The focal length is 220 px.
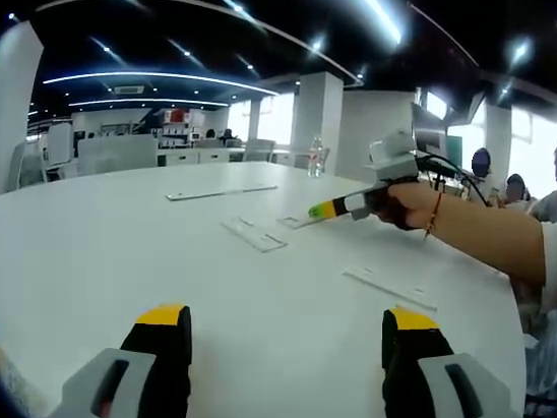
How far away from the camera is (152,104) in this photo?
5216 mm

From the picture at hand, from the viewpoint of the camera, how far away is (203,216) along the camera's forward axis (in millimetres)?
344

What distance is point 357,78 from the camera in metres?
3.85

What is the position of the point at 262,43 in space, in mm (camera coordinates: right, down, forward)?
(-289, -2910, 2948)

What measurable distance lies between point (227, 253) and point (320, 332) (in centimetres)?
13.9

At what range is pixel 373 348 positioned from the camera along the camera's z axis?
120 mm

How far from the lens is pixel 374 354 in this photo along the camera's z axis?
114mm

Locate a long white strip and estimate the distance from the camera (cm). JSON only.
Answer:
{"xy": [223, 192], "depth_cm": 49.3}

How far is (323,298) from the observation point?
177 millimetres

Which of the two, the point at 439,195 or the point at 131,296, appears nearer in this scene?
the point at 131,296

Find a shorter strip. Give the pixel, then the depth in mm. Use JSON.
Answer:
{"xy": [390, 289], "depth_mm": 188}

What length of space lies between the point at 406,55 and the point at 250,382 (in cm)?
402.2

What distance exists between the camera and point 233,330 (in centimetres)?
13.4

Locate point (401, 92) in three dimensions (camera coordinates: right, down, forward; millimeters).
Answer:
(2771, -2635, 3726)

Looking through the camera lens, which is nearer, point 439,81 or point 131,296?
point 131,296

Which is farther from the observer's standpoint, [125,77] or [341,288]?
[125,77]

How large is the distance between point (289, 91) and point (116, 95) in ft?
16.12

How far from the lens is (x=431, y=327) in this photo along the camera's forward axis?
2.77 inches

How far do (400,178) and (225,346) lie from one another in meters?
0.30

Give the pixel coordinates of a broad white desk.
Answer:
(95, 252)
